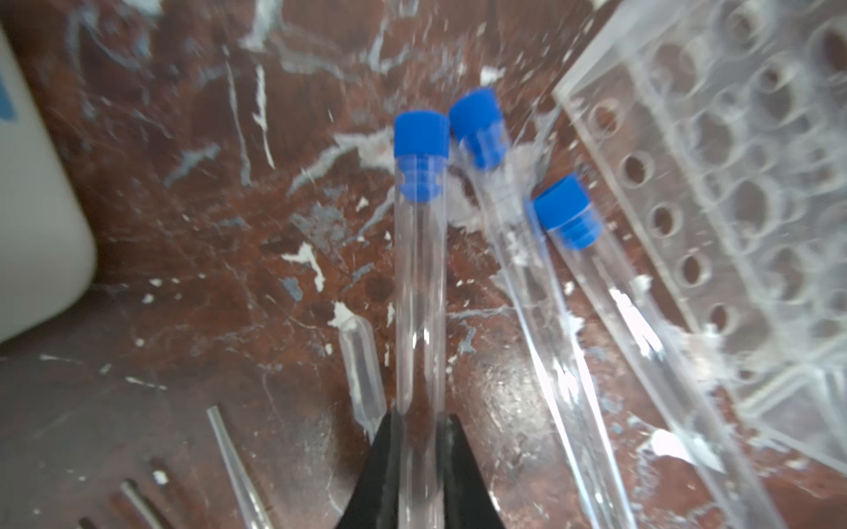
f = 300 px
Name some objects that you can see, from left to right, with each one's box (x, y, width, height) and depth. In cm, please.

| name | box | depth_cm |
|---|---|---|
| small clear plastic tube | [120, 480, 45, 49] | 10.4 |
| small clear plastic tube | [207, 406, 66, 123] | 10.5 |
| small clear plastic tube | [339, 315, 48, 129] | 10.5 |
| small clear plastic tube | [394, 111, 55, 418] | 10.4 |
| small clear plastic tube | [450, 89, 186, 440] | 10.6 |
| small clear plastic tube | [534, 175, 252, 354] | 10.7 |

